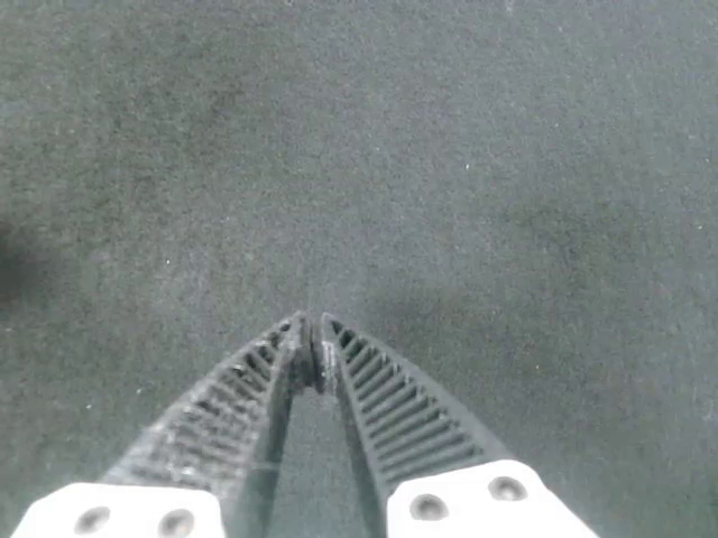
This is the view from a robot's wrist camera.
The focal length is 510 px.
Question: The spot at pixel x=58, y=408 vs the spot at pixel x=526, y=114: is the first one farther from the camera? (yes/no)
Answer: No

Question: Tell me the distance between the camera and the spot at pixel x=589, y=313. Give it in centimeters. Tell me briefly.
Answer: Looks like 18.8 cm.

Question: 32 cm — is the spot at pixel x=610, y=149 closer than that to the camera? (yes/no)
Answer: Yes

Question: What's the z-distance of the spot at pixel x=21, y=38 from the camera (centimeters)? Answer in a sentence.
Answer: I'd estimate 19.5 cm.

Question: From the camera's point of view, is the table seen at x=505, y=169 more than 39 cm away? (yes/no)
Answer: No

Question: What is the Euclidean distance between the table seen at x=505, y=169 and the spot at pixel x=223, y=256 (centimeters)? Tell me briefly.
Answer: Roughly 11.4 cm in a straight line.

